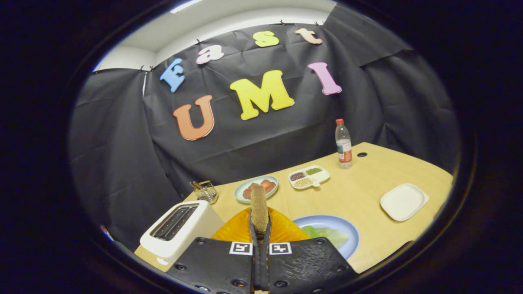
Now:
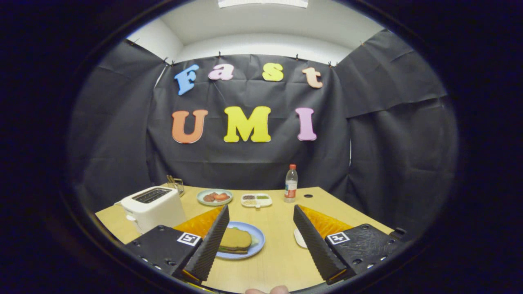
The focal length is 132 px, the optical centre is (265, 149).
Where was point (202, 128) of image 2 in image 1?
[212, 115]
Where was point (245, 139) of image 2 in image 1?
[265, 109]
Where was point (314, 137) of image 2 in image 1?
[339, 89]
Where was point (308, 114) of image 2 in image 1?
[323, 68]
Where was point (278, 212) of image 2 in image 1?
[344, 184]
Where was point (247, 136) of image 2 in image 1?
[266, 106]
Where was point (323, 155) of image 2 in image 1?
[354, 107]
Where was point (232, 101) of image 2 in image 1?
[234, 76]
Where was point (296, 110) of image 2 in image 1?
[309, 66]
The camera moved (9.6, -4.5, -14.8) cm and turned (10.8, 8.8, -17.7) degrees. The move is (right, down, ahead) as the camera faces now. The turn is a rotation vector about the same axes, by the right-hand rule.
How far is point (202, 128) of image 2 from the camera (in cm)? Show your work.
Same point in image 1: (212, 115)
Lens distortion: too large to triangulate
Depth ≈ 93.6 cm
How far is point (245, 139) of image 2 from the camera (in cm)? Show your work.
Same point in image 1: (265, 109)
Lens distortion: too large to triangulate
Depth ≈ 98.2 cm
